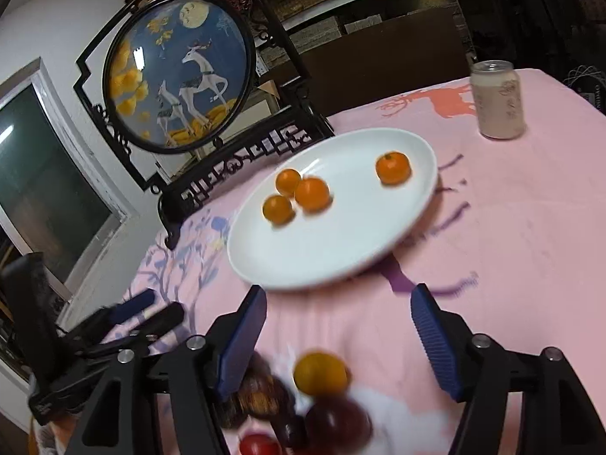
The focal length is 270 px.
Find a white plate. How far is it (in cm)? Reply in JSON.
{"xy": [333, 243], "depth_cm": 26.9}
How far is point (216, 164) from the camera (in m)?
0.466
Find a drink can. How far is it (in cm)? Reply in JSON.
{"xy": [494, 81], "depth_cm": 23.2}
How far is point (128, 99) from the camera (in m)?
0.338
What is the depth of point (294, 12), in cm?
84.7
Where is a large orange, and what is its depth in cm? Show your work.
Pixel: (393, 169)
Opposite edges: (376, 173), (409, 162)
Size in pixels = √((409 - 376)² + (173 - 162)²) = 35 px
Real size ≈ 3.8 cm
Distance = focal length · real size / size in pixels = 270 · 3.8 / 35 = 29.3 cm
